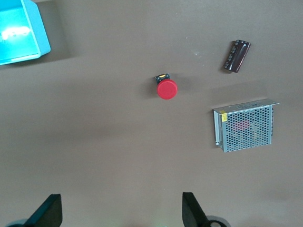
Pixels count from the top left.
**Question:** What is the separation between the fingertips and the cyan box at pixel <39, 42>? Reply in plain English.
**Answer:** It measures 33.4 cm.

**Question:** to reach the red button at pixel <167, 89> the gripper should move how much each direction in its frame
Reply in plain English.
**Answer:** Approximately 6.9 cm to the right, 10.1 cm up and 22.9 cm forward.

